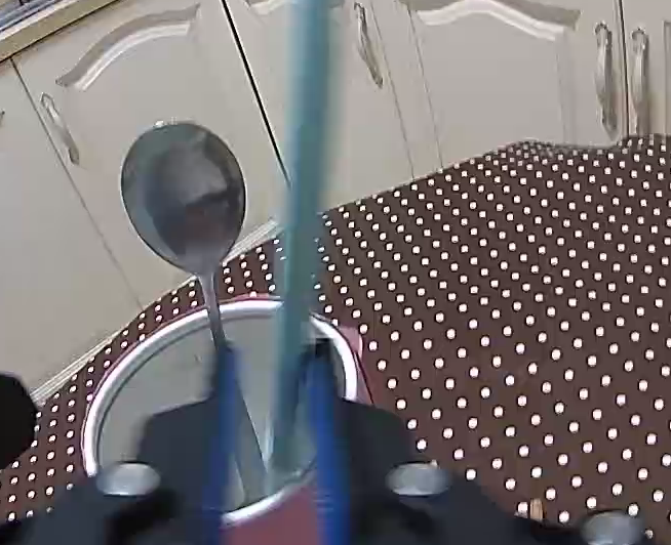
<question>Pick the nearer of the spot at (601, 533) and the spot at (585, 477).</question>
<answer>the spot at (601, 533)</answer>
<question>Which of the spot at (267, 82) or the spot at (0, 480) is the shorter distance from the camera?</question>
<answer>the spot at (0, 480)</answer>
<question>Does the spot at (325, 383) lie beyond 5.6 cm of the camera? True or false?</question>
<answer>true</answer>
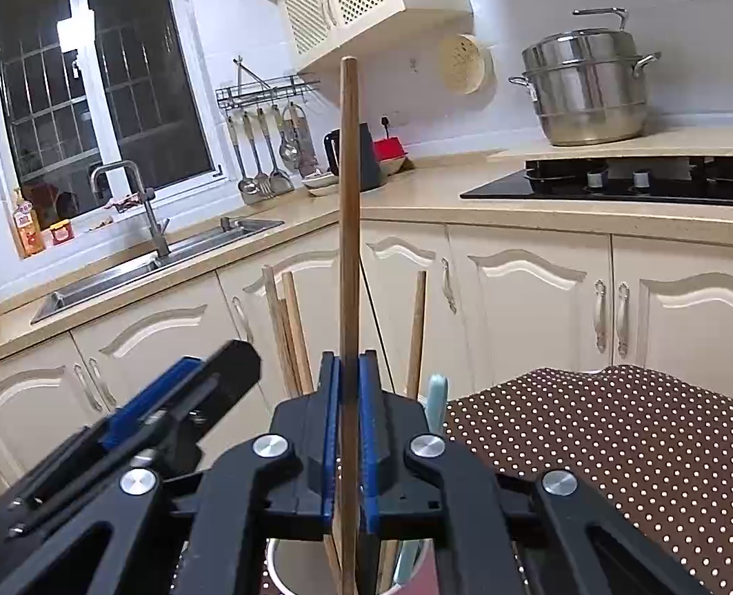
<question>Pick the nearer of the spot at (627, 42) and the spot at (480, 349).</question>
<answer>the spot at (627, 42)</answer>
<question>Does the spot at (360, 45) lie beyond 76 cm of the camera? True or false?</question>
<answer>true</answer>
